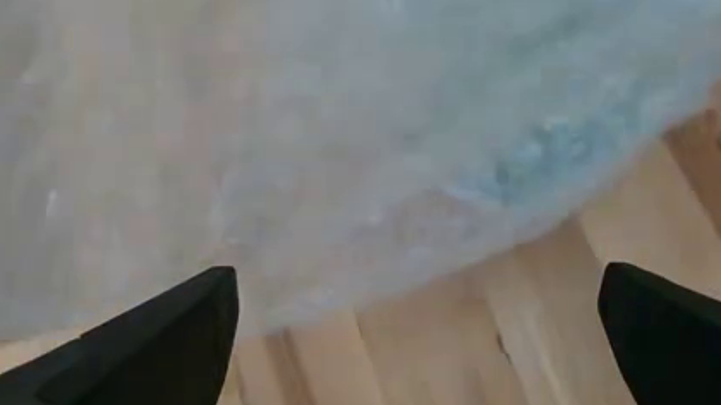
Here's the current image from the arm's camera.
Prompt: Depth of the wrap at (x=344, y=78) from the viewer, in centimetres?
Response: Approximately 22cm.

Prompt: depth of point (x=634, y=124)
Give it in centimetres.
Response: 21cm from the camera.

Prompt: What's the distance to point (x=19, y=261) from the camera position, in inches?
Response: Its depth is about 8in.

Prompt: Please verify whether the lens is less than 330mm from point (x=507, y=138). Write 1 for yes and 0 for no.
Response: 1

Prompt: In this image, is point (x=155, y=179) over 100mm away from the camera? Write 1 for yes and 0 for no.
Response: 1

